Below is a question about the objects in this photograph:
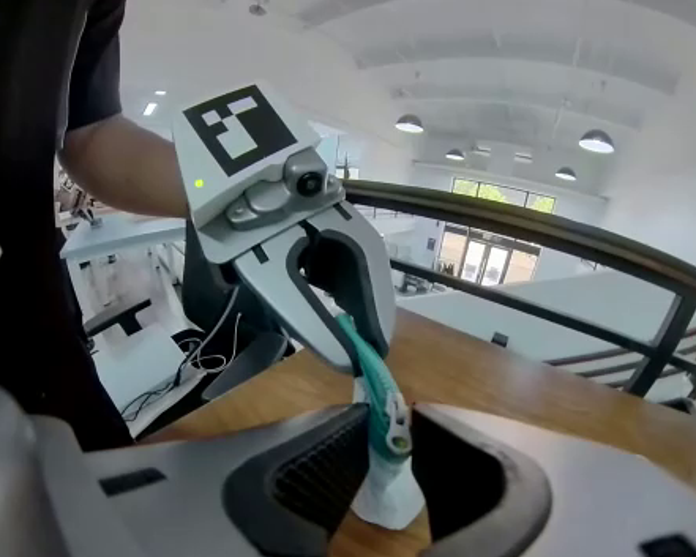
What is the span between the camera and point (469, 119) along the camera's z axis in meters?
4.493

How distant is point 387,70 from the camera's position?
3760 mm

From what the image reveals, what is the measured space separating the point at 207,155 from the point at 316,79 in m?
5.261

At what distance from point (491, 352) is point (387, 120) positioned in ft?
21.368

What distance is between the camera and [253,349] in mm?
523

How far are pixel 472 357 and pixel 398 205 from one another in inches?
18.19

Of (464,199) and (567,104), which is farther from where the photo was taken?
(567,104)

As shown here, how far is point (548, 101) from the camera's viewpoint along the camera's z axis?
275.0 cm

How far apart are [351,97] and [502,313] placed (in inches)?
202.83

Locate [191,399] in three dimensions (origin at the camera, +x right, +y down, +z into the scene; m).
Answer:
(-0.477, 0.353, 0.617)

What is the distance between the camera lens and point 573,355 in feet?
4.704

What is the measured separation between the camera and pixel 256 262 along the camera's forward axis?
13.9 cm

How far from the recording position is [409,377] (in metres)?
0.353

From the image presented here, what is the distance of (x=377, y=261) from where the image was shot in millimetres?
157

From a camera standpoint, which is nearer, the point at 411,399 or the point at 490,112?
the point at 411,399

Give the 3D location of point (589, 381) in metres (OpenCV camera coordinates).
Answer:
(0.464, 0.206, 0.296)

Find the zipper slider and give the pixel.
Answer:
(395,429)

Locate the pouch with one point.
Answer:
(392, 500)
